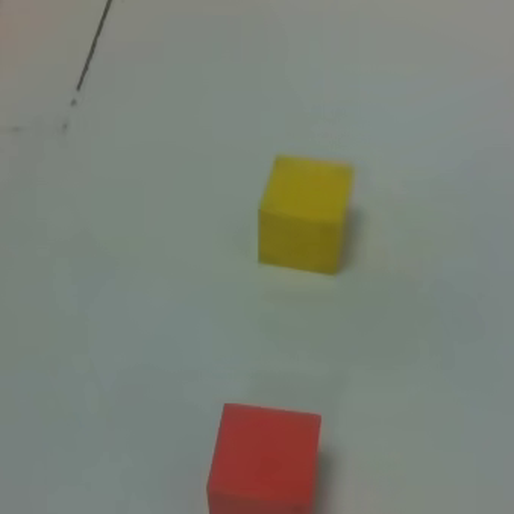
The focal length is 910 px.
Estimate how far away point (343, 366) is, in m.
0.430
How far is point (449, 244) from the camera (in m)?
0.476
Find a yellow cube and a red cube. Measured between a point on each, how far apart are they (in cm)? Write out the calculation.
Yellow cube: at (308, 190), depth ≈ 44.8 cm
Red cube: at (261, 485), depth ≈ 35.3 cm
Gap across the image ≈ 13.3 cm
Depth gap = 44.8 − 35.3 = 9.5 cm
Straight-line distance = √(gap across the image² + depth gap²) = √(13.3² + 9.5²) = 16.3 cm
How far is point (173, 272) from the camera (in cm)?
47.0
